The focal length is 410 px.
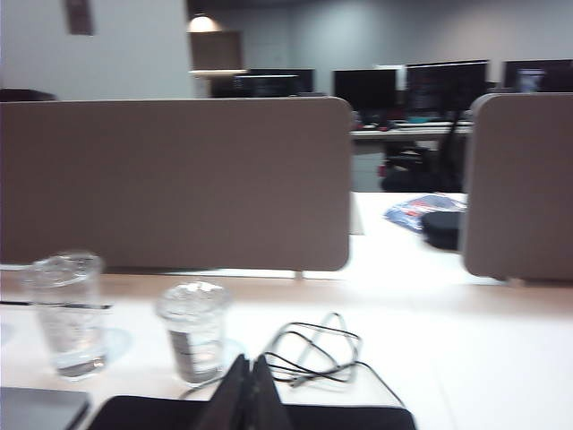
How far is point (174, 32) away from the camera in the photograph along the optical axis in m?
2.420

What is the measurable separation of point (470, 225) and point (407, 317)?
208 millimetres

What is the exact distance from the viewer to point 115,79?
2303mm

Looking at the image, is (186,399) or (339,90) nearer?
(186,399)

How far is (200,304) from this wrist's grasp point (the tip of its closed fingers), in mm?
429

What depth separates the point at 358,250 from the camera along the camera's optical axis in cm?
95.1

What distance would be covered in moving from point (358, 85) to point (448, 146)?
3.790ft

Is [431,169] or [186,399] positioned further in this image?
[431,169]

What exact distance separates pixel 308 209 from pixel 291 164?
0.089 meters

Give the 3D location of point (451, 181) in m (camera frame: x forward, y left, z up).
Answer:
(3.176, -1.244, 0.251)

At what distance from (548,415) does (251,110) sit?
594 mm

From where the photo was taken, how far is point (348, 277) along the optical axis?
813 mm

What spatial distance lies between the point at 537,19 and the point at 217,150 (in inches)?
197.43

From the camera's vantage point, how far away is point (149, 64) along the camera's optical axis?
238.9cm

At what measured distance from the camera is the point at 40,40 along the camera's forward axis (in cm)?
207.3

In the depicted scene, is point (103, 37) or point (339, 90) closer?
point (103, 37)

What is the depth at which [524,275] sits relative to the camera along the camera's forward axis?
2.469 ft

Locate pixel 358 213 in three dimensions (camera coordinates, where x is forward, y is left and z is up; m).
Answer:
(1.243, -0.205, 0.000)

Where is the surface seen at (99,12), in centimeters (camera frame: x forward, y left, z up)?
(219.6, 103.0, 107.8)

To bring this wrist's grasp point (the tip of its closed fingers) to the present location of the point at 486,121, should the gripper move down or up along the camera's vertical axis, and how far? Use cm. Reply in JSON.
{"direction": "up", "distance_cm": 18.9}

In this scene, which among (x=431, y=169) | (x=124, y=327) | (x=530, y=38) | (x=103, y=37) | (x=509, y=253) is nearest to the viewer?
(x=124, y=327)

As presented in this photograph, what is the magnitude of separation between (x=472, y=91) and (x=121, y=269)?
134.83 inches

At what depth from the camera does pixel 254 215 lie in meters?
0.767

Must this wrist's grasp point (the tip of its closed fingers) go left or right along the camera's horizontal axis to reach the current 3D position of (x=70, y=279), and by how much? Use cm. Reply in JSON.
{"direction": "left", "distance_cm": 25.7}

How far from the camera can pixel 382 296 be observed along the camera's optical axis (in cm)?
73.3

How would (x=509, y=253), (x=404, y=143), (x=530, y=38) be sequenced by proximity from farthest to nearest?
(x=530, y=38) > (x=404, y=143) > (x=509, y=253)

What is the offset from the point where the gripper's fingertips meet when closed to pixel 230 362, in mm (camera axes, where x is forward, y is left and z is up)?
(466, 75, -167)
